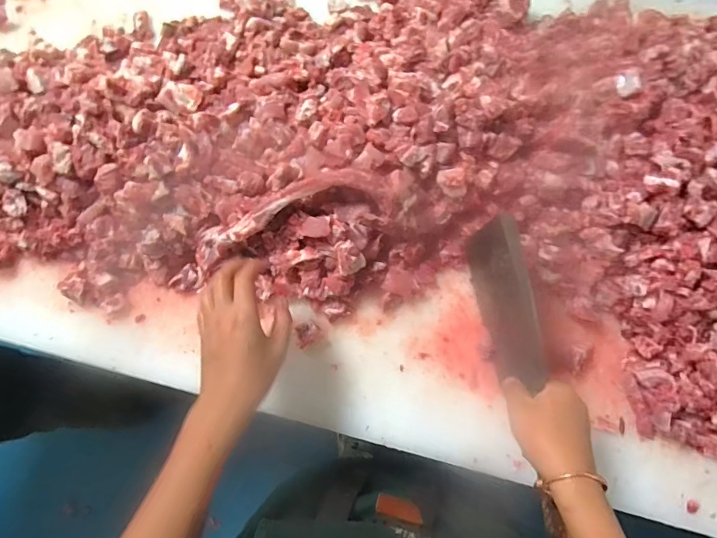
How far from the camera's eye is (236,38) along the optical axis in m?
0.605

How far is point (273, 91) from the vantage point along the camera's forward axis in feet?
1.863

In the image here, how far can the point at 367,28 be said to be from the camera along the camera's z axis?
0.622 meters

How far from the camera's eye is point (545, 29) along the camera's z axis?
61.6 centimetres

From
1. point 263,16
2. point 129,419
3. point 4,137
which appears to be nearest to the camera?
point 4,137

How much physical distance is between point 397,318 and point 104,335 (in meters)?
0.393

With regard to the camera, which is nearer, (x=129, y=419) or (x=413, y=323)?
(x=413, y=323)

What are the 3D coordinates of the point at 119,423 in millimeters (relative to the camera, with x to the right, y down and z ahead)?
(-671, 435, 1180)

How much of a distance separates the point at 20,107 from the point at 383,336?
54.4 cm

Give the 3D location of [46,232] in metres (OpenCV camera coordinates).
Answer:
(-0.406, -0.048, 0.546)

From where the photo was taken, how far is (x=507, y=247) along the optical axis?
464 mm

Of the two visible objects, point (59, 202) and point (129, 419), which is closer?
point (59, 202)

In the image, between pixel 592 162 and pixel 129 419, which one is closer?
pixel 592 162

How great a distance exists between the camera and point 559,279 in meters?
0.554

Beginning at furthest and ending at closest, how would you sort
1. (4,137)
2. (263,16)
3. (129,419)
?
1. (129,419)
2. (263,16)
3. (4,137)

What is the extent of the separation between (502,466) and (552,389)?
5.59 inches

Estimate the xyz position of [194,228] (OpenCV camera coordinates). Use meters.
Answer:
(-0.212, -0.052, 0.546)

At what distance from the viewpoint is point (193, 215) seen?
546mm

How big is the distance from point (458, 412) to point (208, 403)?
31.0 cm

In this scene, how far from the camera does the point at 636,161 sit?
1.712 feet

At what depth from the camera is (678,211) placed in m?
0.497

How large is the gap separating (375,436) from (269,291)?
23.2cm

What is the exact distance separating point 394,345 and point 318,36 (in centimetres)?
46.9
